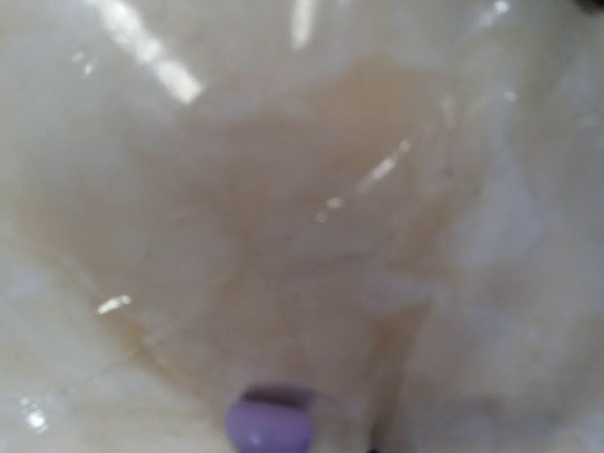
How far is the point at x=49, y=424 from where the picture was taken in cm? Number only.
9.9
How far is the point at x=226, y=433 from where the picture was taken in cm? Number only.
9.4
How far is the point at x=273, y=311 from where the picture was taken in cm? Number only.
7.4
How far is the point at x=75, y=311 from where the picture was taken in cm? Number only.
7.7
